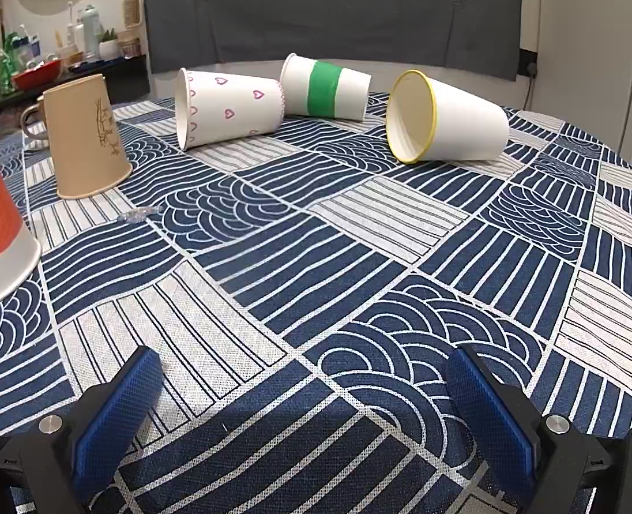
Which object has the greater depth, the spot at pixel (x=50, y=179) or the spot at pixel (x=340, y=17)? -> The spot at pixel (x=340, y=17).
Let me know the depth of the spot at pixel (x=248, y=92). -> 280 mm.
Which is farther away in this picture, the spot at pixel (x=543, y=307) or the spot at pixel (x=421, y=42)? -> The spot at pixel (x=421, y=42).
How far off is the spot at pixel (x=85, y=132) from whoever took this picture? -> 209 mm.
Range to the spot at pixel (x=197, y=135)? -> 276 mm.
